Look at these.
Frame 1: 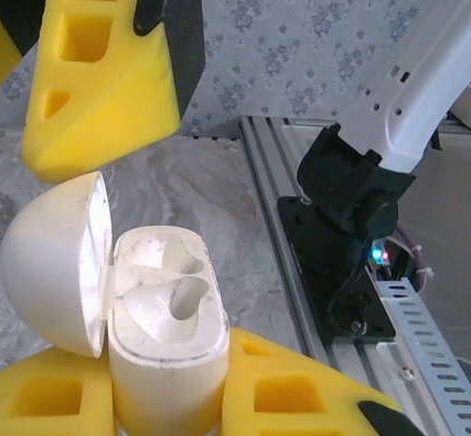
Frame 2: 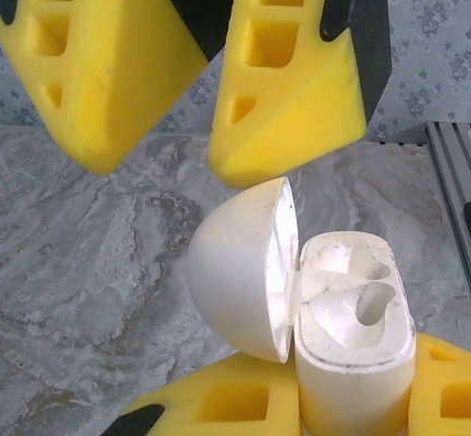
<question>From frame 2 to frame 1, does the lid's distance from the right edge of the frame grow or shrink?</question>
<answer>grow</answer>
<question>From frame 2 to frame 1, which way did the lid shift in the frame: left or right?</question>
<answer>left</answer>
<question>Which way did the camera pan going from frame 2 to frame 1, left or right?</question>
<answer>right</answer>
